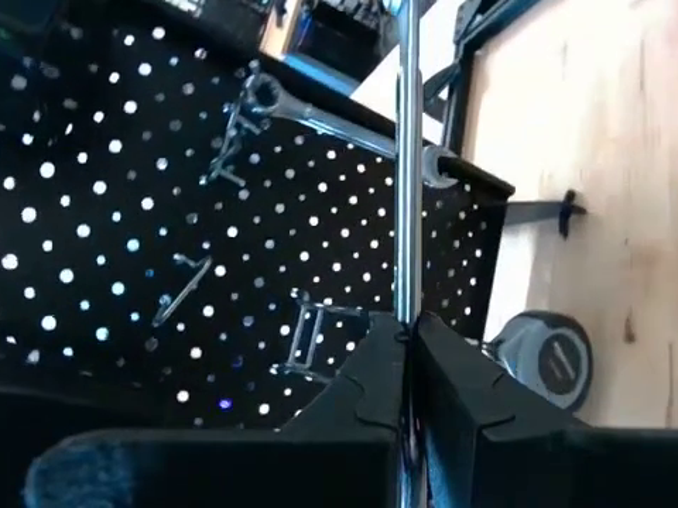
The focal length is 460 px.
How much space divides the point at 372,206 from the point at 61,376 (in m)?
0.217

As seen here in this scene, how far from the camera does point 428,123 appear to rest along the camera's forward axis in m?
0.590

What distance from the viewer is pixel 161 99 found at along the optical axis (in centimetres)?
28.1

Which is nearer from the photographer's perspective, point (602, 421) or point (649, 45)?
point (602, 421)

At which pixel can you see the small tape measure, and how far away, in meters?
(545, 359), 0.253 meters

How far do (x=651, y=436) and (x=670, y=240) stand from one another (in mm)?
300

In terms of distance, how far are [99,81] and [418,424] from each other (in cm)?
26.6

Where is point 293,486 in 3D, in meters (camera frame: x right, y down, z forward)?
(-0.004, 0.018, 0.036)

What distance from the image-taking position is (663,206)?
28.2cm

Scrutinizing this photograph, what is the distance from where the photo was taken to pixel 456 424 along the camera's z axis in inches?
2.66

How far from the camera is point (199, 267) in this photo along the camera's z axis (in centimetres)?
28.1

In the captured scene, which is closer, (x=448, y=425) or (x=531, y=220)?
(x=448, y=425)

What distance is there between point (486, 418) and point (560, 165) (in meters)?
0.371

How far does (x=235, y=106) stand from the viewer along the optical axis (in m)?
0.297

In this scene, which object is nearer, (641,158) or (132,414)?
(132,414)

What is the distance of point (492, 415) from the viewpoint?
0.060m

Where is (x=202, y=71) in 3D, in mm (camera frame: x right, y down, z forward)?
(-84, -114, 291)

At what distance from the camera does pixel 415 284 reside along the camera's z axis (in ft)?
0.331
